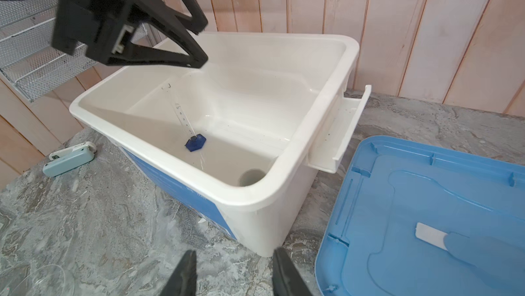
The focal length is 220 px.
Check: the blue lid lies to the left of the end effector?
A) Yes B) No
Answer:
B)
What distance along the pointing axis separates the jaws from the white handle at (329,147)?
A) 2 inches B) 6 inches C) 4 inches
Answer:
C)
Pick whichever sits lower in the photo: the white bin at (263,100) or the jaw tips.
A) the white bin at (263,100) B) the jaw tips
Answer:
B)
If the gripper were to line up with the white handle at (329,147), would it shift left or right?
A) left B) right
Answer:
B)
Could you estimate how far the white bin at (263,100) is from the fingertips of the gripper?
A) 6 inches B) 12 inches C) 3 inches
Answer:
B)
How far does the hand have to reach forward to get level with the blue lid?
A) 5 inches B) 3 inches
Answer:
B)
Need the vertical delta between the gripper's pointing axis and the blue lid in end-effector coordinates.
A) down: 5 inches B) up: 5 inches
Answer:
A)
